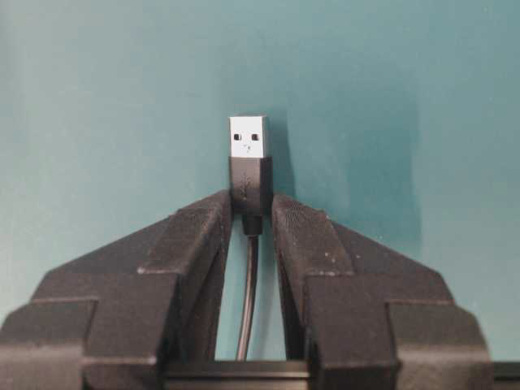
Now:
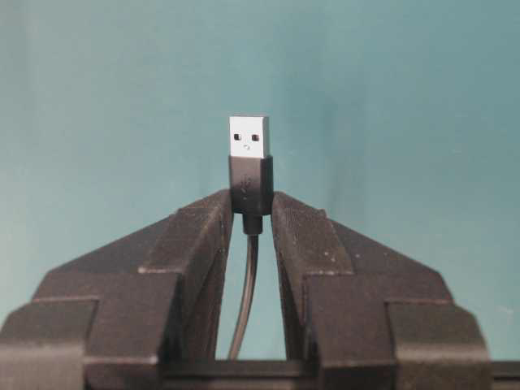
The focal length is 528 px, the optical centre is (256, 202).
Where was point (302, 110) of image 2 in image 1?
[333, 77]
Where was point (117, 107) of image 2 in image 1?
[104, 97]
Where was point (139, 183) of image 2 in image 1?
[139, 188]
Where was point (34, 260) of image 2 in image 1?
[28, 289]
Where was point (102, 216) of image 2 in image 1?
[100, 231]
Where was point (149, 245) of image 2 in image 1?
on the gripper
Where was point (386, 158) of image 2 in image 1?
[450, 129]
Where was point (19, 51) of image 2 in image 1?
out of view
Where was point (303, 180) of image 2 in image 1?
[342, 167]
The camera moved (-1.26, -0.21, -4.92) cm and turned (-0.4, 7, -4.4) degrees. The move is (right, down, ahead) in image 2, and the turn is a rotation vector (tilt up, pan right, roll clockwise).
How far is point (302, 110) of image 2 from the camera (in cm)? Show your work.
In image 1: (333, 77)
Lens distortion: small
Corrected for the turn = (333, 77) rotated by (0.4, -7, 4.4) degrees = (277, 78)
Shift in y = 78 − 110 = -32 px
Pixels from centre = 78 − 202 = -124 px
Depth = (focal length × move down − pixels from centre × move ahead) ÷ shift = (528 × (-0.21) − (-124) × (-4.92)) ÷ (-32) = (-110.88 − 610.08) ÷ (-32) = -720.96 ÷ (-32) = 22.5 cm
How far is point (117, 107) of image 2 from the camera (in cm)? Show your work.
In image 1: (104, 97)
Lens distortion: small
Corrected for the turn = (104, 97) rotated by (0.4, -7, 4.4) degrees = (40, 74)
Shift in x = 40 − 117 = -77 px
Pixels from centre = 40 − 256 = -216 px
Depth = (focal length × move right − pixels from centre × move ahead) ÷ shift = (528 × (-1.26) − (-216) × (-4.92)) ÷ (-77) = (-665.28 − 1062.72) ÷ (-77) = -1728 ÷ (-77) = 22.4 cm
